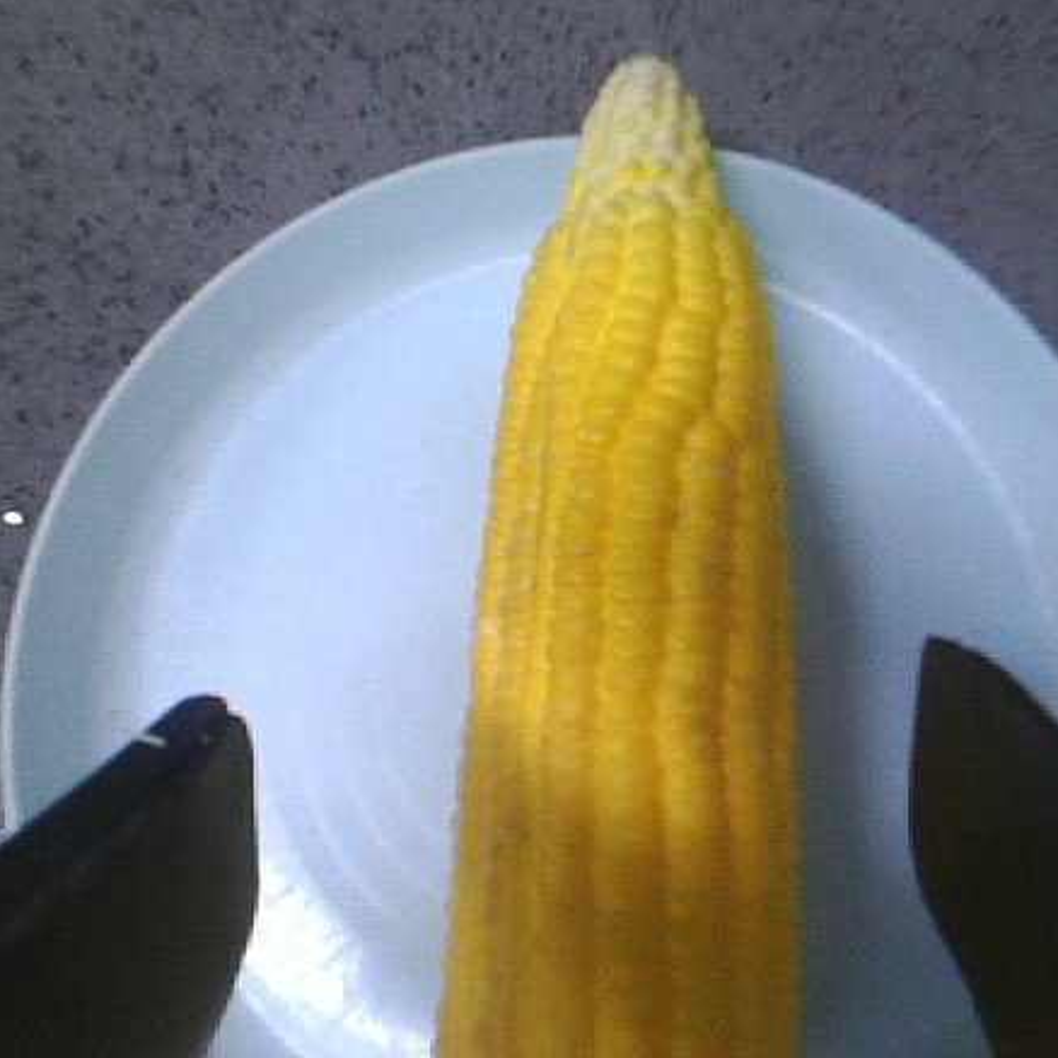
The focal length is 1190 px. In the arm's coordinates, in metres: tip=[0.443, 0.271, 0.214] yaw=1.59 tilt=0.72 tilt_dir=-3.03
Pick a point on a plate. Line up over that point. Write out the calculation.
Plate: at (254, 539)
Going straight down, the gripper lands at: (621, 805)
Offset right in the picture ≈ -0.066 m
Offset up in the picture ≈ 0.049 m
Picture right, in the arm's axes = (cos(yaw), sin(yaw)) = (cos(1.59), sin(1.59)) = (-0.019, 1.000)
Picture up, in the arm's axes = (-sin(yaw), cos(yaw)) = (-1.000, -0.019)
Move = offset right × picture right + offset up × picture up = -0.066 × (-0.019, 1.000) + 0.049 × (-1.000, -0.019) = (-0.048, -0.067) m
Target = tip + move = (0.443, 0.271) + (-0.048, -0.067) = (0.395, 0.204) m
Distance to move = √((-0.048)² + (-0.067)²) = 0.082 m
Lined up already (within 0.02 m)? 0.082 ≥ 0.02, so no
